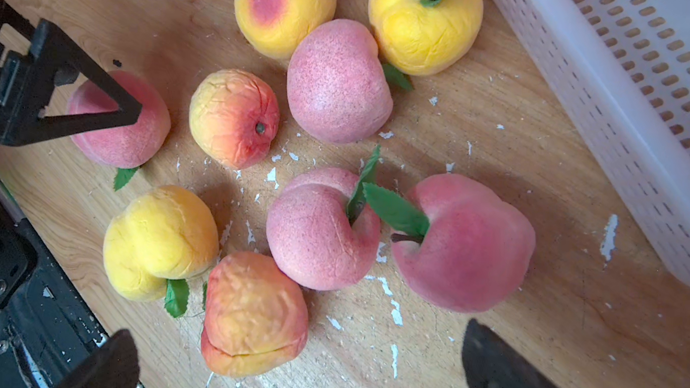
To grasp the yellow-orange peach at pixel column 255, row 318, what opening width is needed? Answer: Around 65 millimeters
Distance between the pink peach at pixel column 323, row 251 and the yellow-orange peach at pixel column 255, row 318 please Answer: Around 57 millimeters
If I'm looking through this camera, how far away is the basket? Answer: Around 231 millimeters
